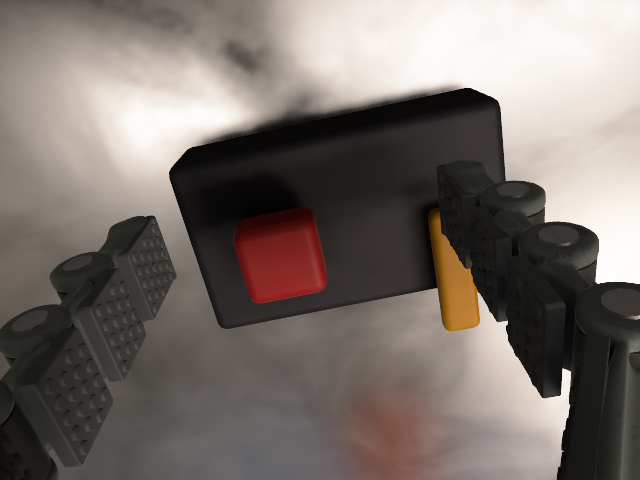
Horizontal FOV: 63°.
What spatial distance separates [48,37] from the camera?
199 millimetres

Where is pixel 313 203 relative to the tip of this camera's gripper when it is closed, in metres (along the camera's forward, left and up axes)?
(0.041, -0.004, 0.014)

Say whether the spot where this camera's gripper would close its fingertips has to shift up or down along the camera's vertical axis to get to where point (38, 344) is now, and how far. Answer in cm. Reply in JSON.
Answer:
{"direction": "down", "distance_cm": 2.1}

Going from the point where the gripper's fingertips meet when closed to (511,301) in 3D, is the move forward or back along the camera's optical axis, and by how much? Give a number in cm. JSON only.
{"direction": "back", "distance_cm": 4.4}

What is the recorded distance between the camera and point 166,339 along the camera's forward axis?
0.253m

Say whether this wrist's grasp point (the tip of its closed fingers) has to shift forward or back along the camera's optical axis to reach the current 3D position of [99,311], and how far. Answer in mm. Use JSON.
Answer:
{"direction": "back", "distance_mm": 31}

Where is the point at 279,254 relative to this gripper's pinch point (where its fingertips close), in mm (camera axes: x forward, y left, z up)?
(24, 7, -4)

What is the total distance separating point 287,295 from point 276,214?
2.8cm

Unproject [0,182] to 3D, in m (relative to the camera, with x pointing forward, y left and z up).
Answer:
(0.221, 0.134, 0.024)

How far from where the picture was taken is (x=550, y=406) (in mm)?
276

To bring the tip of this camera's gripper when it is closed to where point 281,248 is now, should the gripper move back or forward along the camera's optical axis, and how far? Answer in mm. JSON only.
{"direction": "forward", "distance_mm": 23}

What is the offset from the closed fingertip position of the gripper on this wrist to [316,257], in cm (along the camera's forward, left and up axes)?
(2.6, -0.5, -0.5)

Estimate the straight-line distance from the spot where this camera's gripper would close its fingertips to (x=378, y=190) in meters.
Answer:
0.052

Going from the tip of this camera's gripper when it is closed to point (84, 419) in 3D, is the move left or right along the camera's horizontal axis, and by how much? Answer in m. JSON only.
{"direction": "left", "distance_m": 0.042}

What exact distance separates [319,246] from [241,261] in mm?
27

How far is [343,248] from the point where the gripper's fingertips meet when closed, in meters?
0.051

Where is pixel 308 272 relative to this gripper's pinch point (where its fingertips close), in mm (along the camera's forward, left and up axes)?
(27, -2, -10)

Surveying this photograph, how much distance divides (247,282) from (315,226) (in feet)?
0.098

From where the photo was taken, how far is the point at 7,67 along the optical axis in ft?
0.666

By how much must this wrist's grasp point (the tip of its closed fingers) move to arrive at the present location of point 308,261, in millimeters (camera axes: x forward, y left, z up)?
(25, -2, -7)
